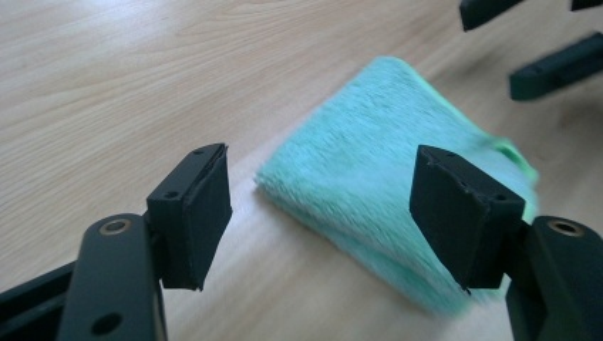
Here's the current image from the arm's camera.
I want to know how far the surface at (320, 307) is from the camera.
~15.8 cm.

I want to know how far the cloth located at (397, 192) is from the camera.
~16.2 cm.

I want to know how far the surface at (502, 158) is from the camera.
~18.4 cm.

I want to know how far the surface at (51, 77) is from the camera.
~18.9 cm.

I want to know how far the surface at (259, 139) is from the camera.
~19.2 cm.

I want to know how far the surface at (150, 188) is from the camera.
~17.0 cm.

